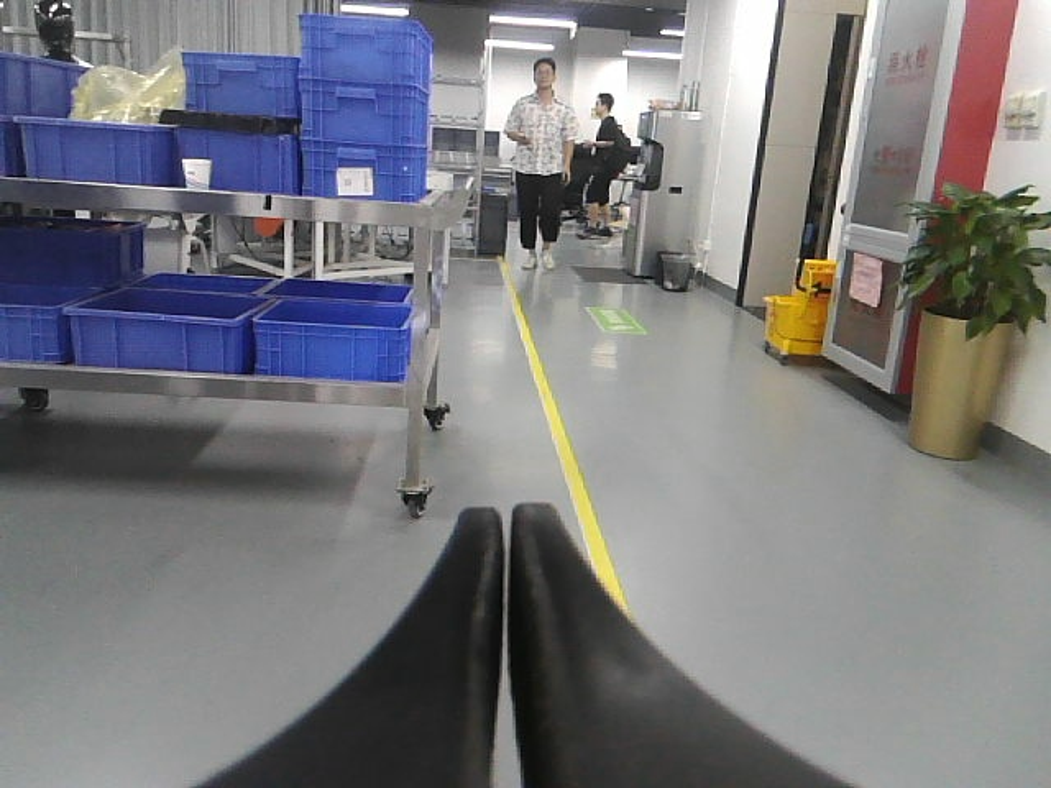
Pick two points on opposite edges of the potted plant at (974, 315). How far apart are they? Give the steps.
Actual size: about 96.8 cm
Edge pixels: (971, 457), (978, 193)
Size in pixels = sqrt((978 - 971)^2 + (457 - 193)^2) = 264 px
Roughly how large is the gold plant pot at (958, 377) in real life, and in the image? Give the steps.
Actual size: about 47.1 cm
Edge pixels: (948, 456), (965, 333)
Size in pixels = sqrt((965 - 948)^2 + (456 - 333)^2) = 124 px
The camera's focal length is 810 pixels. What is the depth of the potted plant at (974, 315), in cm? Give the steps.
Distance from the camera = focal length * actual size / size in pixels = 810 * 96.8 / 264 = 297.0 cm
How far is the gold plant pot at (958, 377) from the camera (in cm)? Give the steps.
Distance from the camera = focal length * actual size / size in pixels = 810 * 47.1 / 124 = 307.7 cm
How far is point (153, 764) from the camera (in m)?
1.331
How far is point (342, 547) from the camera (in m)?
2.056
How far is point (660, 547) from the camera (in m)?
2.190
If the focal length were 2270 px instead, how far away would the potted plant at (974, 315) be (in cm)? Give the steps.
Distance from the camera = focal length * actual size / size in pixels = 2270 * 96.8 / 264 = 832.3 cm
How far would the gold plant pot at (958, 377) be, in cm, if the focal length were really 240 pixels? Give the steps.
Distance from the camera = focal length * actual size / size in pixels = 240 * 47.1 / 124 = 91.2 cm
